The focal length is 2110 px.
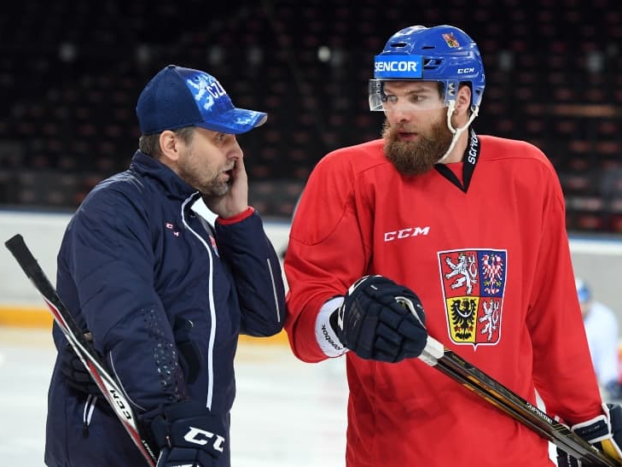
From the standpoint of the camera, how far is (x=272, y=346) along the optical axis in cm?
1413

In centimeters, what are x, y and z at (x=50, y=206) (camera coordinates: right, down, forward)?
(-191, -20, 1553)

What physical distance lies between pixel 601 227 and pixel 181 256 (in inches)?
433

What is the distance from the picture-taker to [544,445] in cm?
445

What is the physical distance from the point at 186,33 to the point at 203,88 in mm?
16427

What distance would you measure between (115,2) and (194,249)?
16.8 meters

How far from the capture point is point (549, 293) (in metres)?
4.53

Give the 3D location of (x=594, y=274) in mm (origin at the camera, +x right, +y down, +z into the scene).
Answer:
(1822, 263, 13577)

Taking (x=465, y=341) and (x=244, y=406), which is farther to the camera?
(x=244, y=406)

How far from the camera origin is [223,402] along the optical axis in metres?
3.95

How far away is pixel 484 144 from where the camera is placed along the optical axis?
4.54 metres

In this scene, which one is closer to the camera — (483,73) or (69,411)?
(69,411)

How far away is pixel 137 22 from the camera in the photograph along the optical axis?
2020 centimetres

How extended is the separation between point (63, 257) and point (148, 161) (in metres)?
0.28

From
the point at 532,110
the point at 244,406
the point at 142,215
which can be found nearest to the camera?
the point at 142,215

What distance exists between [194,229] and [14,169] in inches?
480

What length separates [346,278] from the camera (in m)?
4.30

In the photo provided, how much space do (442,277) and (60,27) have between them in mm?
15780

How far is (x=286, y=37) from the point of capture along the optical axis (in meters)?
16.9

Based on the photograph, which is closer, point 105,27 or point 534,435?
point 534,435

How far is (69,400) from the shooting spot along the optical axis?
3825 millimetres

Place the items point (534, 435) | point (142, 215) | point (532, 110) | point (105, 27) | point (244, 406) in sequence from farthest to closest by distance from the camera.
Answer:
point (105, 27), point (532, 110), point (244, 406), point (534, 435), point (142, 215)

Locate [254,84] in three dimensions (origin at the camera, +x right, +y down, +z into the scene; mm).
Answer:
(-440, -1161, 16518)
